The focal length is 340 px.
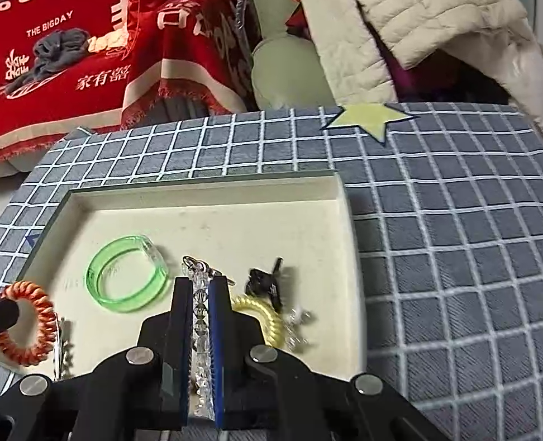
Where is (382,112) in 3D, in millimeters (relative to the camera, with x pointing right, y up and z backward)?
(153, 139, -425)

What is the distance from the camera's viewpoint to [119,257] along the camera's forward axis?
30.2cm

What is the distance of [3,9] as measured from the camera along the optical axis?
114.3 centimetres

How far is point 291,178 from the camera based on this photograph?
1.033 feet

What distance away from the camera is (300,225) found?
0.314 metres

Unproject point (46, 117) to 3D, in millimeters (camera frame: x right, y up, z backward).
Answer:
(-776, 365, -980)

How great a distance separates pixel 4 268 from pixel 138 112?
2.313 ft

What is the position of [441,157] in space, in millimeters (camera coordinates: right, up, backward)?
(199, 67, -358)

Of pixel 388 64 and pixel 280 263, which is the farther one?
pixel 388 64

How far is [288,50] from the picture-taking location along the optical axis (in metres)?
0.739

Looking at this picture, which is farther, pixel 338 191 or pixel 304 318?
pixel 338 191

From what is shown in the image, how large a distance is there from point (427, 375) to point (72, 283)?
0.314m

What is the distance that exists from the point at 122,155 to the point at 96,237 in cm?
15.4

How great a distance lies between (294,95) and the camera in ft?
2.080

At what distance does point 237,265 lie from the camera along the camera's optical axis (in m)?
0.290

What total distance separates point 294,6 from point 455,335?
1036mm

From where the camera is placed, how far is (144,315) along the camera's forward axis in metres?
0.259

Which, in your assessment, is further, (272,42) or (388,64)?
(272,42)

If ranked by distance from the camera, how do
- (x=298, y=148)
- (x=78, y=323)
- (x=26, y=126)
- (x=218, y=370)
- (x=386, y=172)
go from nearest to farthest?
(x=218, y=370)
(x=78, y=323)
(x=386, y=172)
(x=298, y=148)
(x=26, y=126)

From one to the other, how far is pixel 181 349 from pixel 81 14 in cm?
171.8

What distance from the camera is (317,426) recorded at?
57mm

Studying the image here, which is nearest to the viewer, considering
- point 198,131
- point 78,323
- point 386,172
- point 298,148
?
point 78,323

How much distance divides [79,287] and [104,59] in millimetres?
1087
